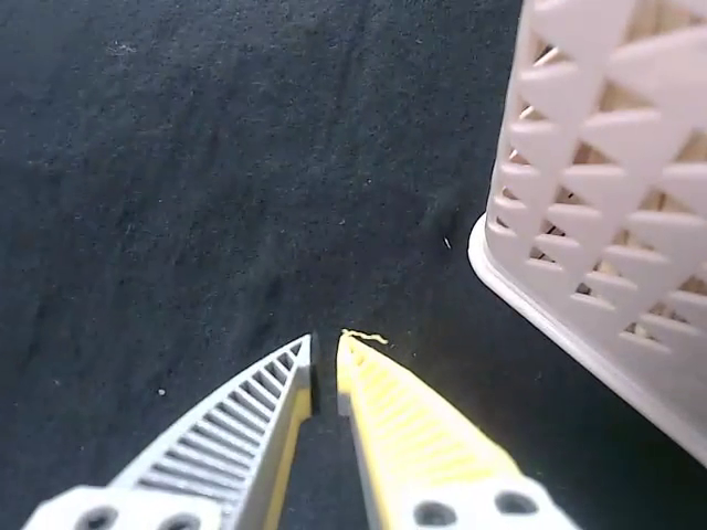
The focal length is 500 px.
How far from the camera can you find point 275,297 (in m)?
0.186

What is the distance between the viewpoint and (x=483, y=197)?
0.625 feet

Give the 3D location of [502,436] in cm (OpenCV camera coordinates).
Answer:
(5.0, 5.5, 15.7)

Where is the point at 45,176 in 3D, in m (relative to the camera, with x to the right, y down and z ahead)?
(-0.132, -0.037, 0.225)

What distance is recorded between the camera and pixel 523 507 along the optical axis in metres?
0.074

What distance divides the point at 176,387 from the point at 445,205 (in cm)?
11.8

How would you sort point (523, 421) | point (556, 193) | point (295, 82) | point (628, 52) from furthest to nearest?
point (295, 82)
point (523, 421)
point (556, 193)
point (628, 52)

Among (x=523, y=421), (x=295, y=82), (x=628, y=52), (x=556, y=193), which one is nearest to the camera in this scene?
(x=628, y=52)

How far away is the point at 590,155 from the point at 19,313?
0.674 ft

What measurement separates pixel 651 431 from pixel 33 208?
0.248 m

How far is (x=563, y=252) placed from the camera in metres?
0.133

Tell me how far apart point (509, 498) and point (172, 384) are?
0.437ft

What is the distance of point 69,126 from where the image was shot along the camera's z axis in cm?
23.5

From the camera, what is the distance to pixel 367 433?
0.321 ft

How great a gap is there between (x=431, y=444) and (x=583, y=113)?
2.66 inches

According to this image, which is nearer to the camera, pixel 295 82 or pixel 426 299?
pixel 426 299

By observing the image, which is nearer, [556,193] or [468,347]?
[556,193]

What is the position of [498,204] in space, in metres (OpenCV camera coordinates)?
(0.045, -0.016, 0.145)

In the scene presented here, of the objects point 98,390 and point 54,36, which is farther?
point 54,36

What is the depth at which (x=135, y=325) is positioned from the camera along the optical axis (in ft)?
0.620

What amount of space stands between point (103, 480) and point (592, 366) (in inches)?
6.41

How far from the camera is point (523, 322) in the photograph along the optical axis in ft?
0.559

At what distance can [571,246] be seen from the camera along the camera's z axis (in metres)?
0.128
